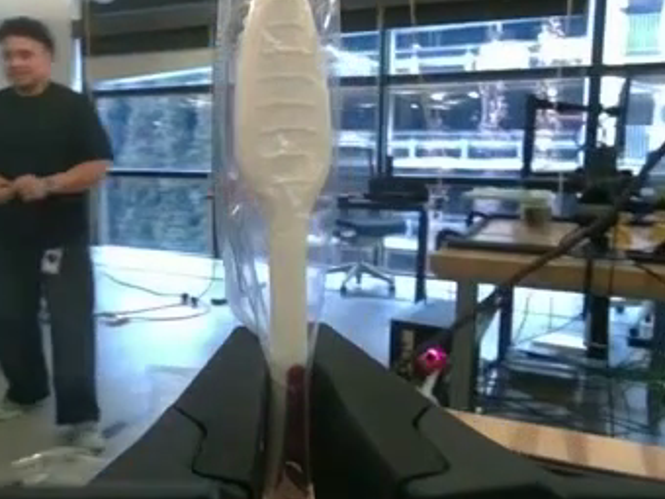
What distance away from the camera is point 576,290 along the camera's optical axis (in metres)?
1.690

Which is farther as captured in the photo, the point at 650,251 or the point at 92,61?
the point at 92,61

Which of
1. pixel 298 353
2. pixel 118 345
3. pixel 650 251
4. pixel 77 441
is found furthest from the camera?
pixel 118 345

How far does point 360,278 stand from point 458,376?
287.6 centimetres

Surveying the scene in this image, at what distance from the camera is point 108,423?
2545mm

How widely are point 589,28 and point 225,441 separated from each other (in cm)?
451.1

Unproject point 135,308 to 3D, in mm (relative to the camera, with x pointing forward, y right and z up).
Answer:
(4230, -1358, -407)

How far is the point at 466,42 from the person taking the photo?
14.342 ft

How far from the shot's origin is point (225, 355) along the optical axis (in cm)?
9.1

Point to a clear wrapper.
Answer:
(278,110)

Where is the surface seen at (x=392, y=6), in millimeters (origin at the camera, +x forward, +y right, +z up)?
(4475, 398, 1687)

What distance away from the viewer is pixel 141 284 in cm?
477.4

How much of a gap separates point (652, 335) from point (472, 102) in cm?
200.4

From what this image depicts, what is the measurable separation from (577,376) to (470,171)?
6.656 ft

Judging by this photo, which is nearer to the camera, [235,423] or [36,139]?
[235,423]

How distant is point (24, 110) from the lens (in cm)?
204.3

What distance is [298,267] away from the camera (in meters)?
0.090

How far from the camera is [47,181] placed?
2.052m
